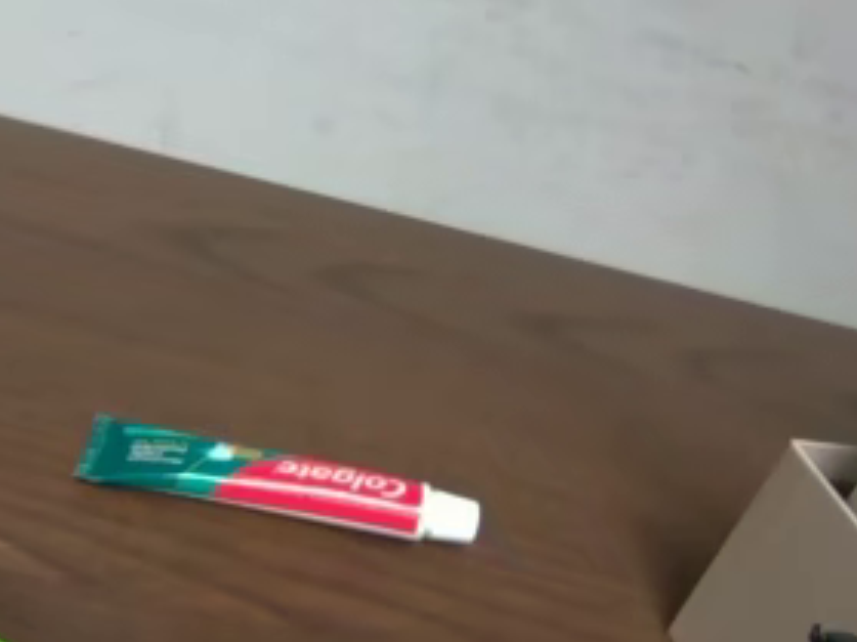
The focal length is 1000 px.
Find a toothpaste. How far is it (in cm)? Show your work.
Location: (176, 462)
Endpoints: (88, 447), (476, 525)
Span in the image = √((476 - 88)² + (525 - 447)²) = 396 px
Physical span ≈ 14.6 cm
Distance from the camera = focal length · physical span / span in the image = 1000 · 14.6 / 396 = 36.9 cm
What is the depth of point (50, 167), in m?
0.565
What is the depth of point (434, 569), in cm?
36.5
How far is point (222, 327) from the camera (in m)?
0.468
